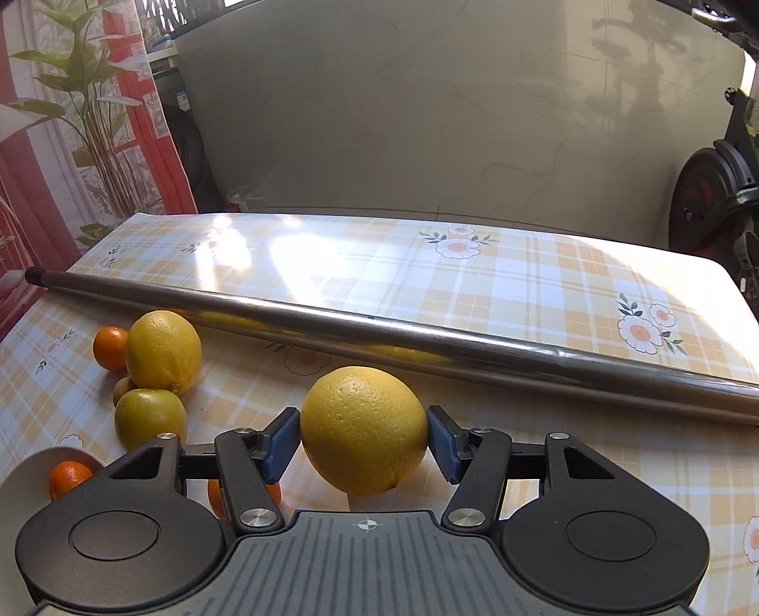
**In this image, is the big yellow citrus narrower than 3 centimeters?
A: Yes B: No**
B: No

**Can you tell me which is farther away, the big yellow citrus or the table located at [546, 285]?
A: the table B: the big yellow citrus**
A: the table

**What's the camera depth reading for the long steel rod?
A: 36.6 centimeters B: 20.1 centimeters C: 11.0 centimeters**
B: 20.1 centimeters

